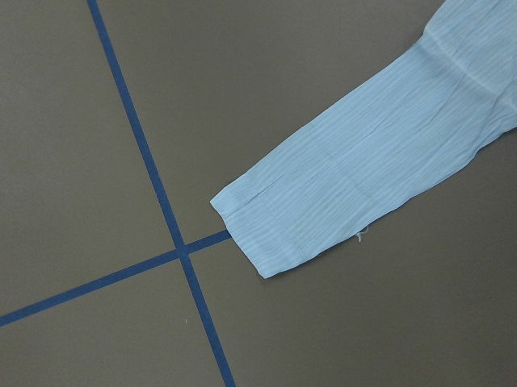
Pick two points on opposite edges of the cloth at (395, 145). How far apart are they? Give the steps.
True size ≈ 13.1 cm
Edges: (350, 92), (430, 187)
Apparent size = √((430 - 350)² + (187 - 92)²) = 124 px
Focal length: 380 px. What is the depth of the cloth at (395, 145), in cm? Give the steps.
Distance from the camera = focal length · true size / apparent size = 380 · 13.1 / 124 = 40.1 cm
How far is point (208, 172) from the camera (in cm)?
39.8
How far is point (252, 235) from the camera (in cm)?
38.9
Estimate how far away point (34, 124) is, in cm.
40.7
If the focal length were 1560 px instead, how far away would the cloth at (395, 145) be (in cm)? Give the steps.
Distance from the camera = focal length · true size / apparent size = 1560 · 13.1 / 124 = 164.8 cm
